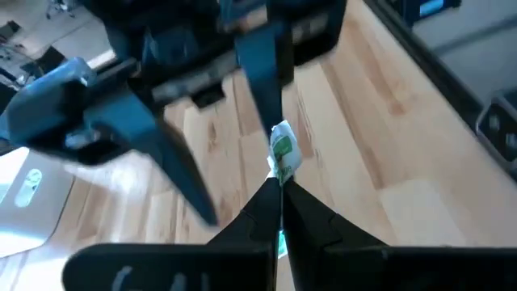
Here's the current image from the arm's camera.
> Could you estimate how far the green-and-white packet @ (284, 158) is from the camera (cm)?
10.0 centimeters
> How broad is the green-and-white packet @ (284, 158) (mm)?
12 millimeters
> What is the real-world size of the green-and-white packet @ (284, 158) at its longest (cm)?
2.4 centimeters
